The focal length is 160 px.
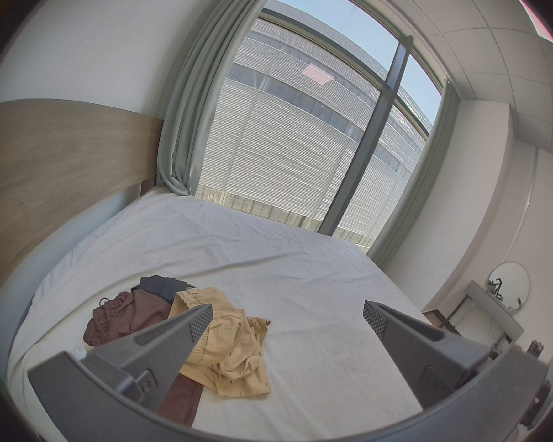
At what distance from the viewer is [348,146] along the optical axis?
1.416 metres

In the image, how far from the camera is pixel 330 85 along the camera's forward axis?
1.130m

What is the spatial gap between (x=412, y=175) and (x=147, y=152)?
8.113 ft

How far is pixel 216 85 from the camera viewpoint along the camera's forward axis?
2.762 ft

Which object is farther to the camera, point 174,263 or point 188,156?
point 188,156

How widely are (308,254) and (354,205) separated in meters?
0.893

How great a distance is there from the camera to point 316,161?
141.1 centimetres

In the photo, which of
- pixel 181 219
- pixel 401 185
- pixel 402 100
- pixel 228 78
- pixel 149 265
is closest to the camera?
pixel 149 265

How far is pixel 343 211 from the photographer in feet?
5.059

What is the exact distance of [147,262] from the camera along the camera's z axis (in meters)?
0.486

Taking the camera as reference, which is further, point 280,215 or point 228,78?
point 280,215

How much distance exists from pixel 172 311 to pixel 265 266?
47.0 centimetres

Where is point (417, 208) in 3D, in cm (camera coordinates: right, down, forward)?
(173.9, -16.5, 159.7)

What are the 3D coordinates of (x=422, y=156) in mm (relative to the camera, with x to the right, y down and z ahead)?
(1690, -767, 1393)

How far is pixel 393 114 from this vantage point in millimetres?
1287

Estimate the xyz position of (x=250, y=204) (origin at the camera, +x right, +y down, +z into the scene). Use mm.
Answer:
(-233, -148, 1435)

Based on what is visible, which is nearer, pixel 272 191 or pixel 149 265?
pixel 149 265

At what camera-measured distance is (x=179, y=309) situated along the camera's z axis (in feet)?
1.175

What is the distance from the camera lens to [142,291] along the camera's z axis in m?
0.343

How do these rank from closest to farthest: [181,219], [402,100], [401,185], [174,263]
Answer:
[174,263] < [181,219] < [402,100] < [401,185]

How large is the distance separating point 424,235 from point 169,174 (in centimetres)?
264.1

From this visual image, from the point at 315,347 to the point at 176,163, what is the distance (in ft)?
4.182

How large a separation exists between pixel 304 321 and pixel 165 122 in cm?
132.1
